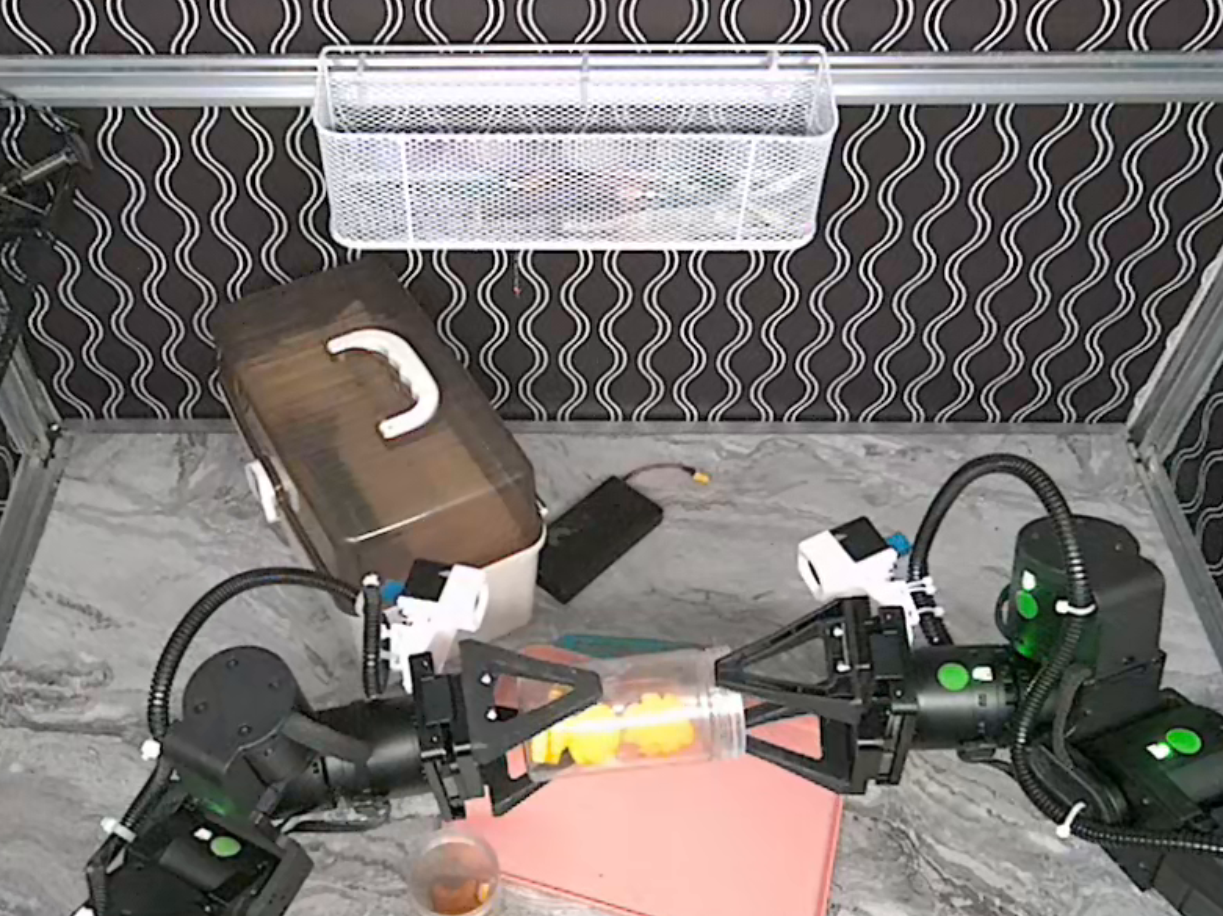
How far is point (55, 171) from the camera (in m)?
0.923
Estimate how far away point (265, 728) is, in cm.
57.1
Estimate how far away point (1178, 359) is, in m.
1.169
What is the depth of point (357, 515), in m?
1.006
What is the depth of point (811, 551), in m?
0.694
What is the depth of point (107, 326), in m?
1.179
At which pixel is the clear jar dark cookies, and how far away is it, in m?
(454, 874), 0.926 m
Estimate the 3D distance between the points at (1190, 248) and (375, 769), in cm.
93.1
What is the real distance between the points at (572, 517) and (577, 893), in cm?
36.8
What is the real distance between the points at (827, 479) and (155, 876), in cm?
81.2
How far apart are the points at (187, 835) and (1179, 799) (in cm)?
48.9
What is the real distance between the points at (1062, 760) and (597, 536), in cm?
59.2
